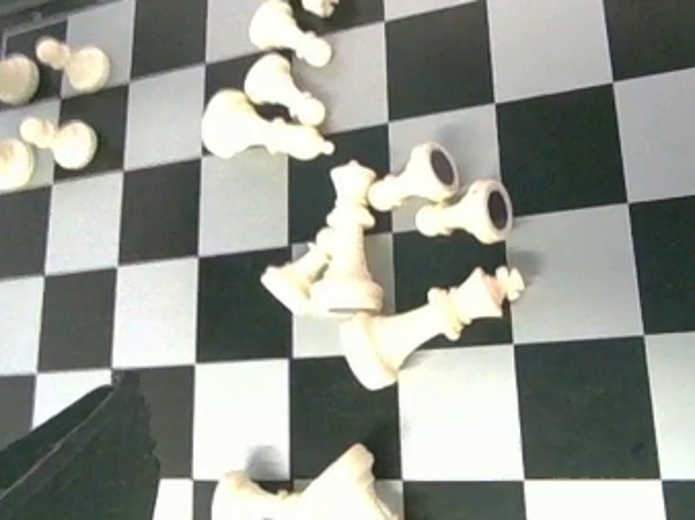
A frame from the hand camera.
**Is the board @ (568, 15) still farther away than 0.059 meters along the line the tool tip is pointing?**
Yes.

**how far to strafe and how far to raise or lower to aim at the board
Reply in plain English.**
The end effector points straight at the board after shifting 0.038 meters right and 0.009 meters up.

